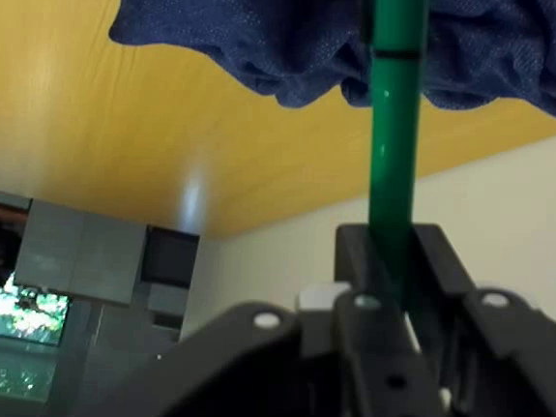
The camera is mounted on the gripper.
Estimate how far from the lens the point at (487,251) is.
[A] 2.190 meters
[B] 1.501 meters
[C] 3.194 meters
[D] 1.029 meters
[D] 1.029 meters
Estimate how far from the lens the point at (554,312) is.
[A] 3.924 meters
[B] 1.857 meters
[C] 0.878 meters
[C] 0.878 meters
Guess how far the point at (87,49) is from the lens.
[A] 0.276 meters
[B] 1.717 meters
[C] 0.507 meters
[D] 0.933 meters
[D] 0.933 meters
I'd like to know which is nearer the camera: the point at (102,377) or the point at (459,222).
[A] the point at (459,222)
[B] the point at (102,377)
[A] the point at (459,222)
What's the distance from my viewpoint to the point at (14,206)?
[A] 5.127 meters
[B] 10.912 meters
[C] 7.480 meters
[A] 5.127 meters
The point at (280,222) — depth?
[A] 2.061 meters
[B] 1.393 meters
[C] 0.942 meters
[A] 2.061 meters
